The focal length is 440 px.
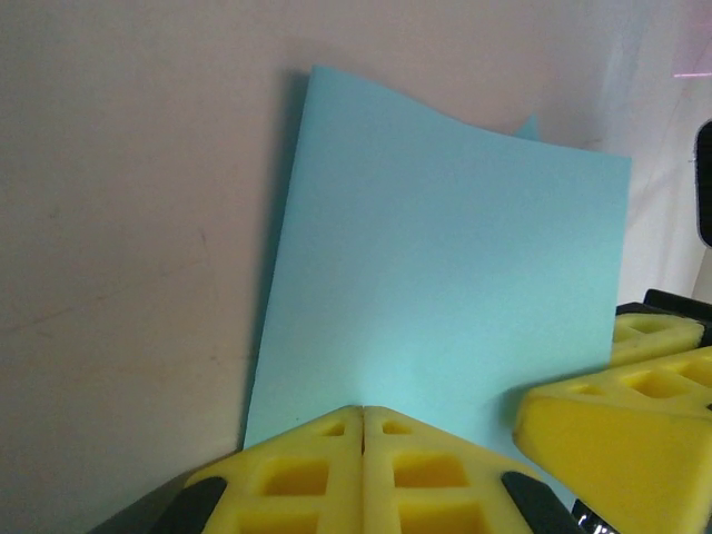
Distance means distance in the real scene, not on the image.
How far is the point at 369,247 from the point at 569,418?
60 mm

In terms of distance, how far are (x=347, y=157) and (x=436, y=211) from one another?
2.5 centimetres

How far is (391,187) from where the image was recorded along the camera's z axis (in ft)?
0.26

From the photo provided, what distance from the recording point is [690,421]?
8.3 centimetres

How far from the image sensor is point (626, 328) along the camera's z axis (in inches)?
5.08

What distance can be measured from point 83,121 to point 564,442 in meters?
0.11

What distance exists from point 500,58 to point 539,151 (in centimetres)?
2.2

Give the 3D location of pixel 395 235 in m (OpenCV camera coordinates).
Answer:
(0.007, -0.006, 0.082)

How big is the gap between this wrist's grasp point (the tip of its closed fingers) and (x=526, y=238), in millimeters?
56

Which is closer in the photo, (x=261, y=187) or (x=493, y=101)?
(x=261, y=187)

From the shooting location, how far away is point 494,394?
106 mm

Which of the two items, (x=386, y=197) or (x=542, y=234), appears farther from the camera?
(x=542, y=234)

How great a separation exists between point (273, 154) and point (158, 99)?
0.055 ft

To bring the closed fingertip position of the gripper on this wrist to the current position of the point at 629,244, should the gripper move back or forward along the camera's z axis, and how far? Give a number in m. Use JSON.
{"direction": "forward", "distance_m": 0.129}

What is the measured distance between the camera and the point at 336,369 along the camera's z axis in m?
0.08

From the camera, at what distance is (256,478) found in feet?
0.21

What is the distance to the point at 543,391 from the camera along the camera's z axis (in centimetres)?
10.1

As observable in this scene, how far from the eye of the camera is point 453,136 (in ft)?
0.28

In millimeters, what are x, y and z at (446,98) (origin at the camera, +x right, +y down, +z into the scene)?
(18, -33, 86)

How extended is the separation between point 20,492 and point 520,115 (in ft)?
0.39

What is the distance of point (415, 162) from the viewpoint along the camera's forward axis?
3.17 inches

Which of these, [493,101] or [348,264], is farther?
[493,101]

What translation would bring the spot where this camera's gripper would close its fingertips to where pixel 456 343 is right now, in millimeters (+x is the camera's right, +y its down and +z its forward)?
(21, -18, 5)

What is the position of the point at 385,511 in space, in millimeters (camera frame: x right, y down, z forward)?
(4, 31, 56)

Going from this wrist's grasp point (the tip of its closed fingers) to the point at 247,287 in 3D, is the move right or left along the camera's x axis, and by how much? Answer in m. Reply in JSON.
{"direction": "left", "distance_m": 0.018}
